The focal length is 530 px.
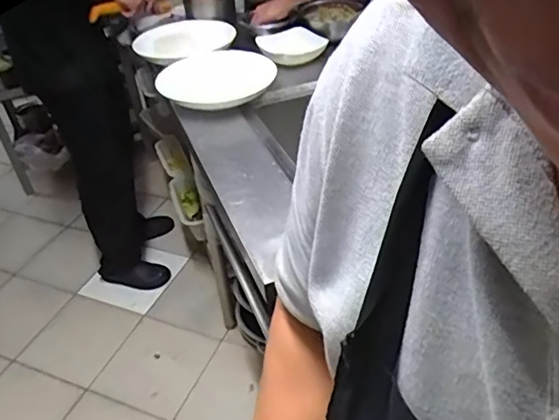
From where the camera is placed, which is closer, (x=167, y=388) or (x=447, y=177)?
(x=447, y=177)

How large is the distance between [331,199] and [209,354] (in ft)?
4.754

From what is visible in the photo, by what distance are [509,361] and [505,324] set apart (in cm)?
1.2

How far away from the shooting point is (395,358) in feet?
0.746

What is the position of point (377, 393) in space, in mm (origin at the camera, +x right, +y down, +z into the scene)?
(44, 83, 237)

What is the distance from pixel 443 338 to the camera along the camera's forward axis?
0.205 m

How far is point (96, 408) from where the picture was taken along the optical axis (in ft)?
4.840

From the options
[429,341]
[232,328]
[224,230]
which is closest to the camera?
[429,341]

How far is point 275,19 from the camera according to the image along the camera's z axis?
4.262ft

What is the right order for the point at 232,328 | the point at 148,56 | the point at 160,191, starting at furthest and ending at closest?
the point at 160,191 > the point at 232,328 > the point at 148,56

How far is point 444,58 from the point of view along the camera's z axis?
187 millimetres

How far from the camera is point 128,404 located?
149.5 centimetres

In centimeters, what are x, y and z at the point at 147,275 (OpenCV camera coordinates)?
(-46.1, 22.7, 183.4)

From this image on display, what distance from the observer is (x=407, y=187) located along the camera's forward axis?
0.213 meters

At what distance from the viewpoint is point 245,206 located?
82.0 cm

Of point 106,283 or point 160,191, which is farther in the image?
point 160,191

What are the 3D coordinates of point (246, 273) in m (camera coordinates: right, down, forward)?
(-0.077, 0.150, 1.239)

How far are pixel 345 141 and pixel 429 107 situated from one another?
0.156 ft

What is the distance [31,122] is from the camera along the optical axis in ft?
7.461

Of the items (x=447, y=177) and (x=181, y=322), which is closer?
(x=447, y=177)

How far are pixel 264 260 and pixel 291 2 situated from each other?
82.6cm

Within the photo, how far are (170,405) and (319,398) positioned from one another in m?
1.211

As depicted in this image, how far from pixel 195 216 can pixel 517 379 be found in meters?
1.645
